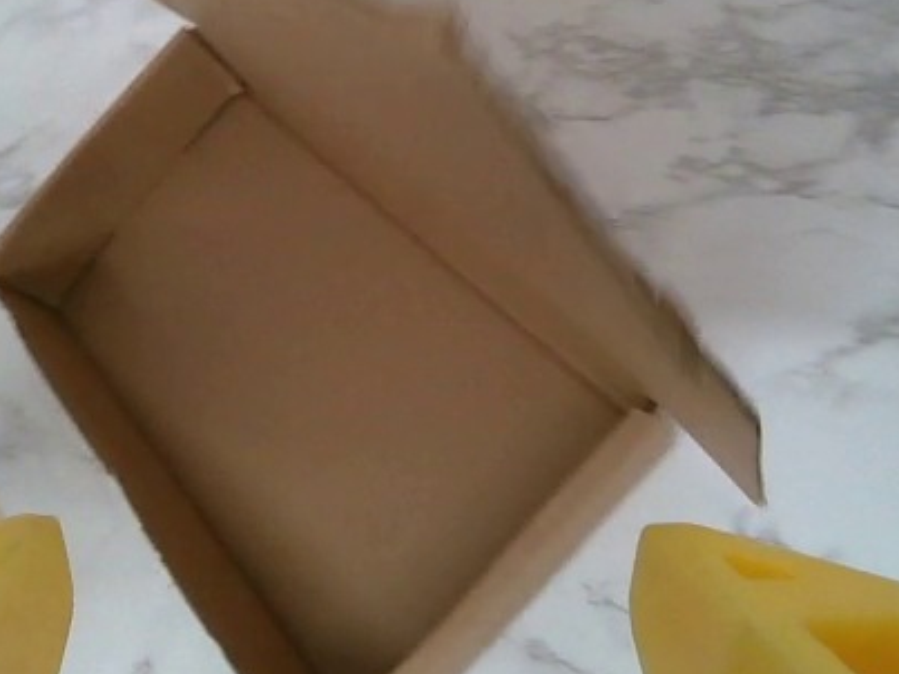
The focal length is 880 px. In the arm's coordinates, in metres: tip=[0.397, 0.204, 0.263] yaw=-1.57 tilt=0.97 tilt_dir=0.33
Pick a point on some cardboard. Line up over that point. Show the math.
Cardboard: pixel (369, 369)
Spot straight below the gripper: (660, 636)
Error right in the picture ≈ -0.104 m
Error up in the picture ≈ 0.104 m
Picture right, in the arm's axes = (cos(yaw), sin(yaw)) = (cos(-1.57), sin(-1.57)) = (0.001, -1.000)
Picture up, in the arm's axes = (-sin(yaw), cos(yaw)) = (1.000, 0.001)
Move = error right × picture right + error up × picture up = -0.104 × (0.001, -1.000) + 0.104 × (1.000, 0.001) = (0.104, 0.104) m
Goal = tip + move = (0.397, 0.204) + (0.104, 0.104) = (0.501, 0.308) m
Length of the move = √(0.104² + 0.104²) = 0.147 m
Lined up to begin with (within 0.02 m)? 0.147 ≥ 0.02, so no
